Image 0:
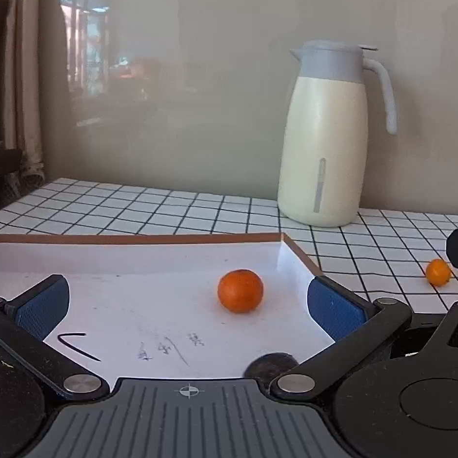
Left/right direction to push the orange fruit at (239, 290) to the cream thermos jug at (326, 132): right.
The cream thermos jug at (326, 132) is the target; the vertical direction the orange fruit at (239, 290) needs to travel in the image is up.
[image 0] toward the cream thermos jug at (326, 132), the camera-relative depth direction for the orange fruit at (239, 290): farther
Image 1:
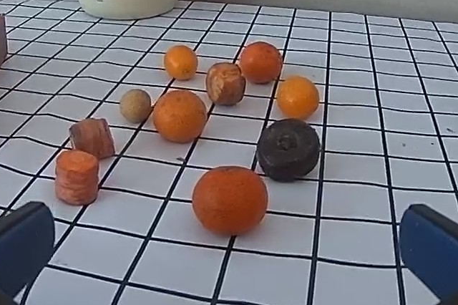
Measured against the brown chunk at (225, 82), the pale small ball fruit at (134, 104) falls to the left in the image.
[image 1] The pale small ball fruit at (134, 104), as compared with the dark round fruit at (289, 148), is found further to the left in the image.
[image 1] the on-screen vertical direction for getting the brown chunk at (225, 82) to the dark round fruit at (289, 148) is down
